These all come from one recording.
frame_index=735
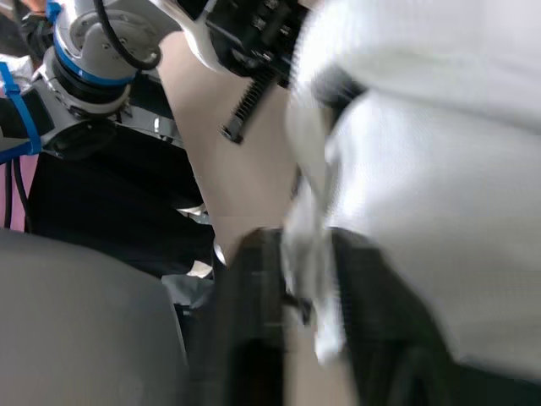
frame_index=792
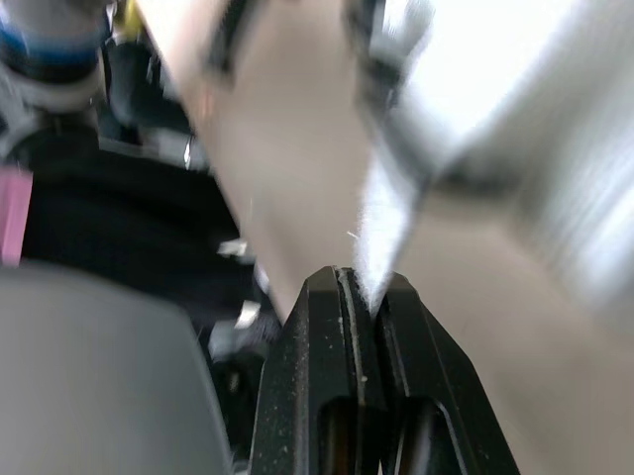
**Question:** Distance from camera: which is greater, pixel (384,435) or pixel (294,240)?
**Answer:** Pixel (294,240)

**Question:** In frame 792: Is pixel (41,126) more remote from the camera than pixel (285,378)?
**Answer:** Yes

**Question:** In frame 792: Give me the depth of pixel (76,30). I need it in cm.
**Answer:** About 21.0 cm

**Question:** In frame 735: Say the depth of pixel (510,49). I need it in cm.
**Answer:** About 10.7 cm

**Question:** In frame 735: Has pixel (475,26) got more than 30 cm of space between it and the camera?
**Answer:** No

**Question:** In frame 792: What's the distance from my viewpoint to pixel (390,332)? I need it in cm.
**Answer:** About 6.5 cm

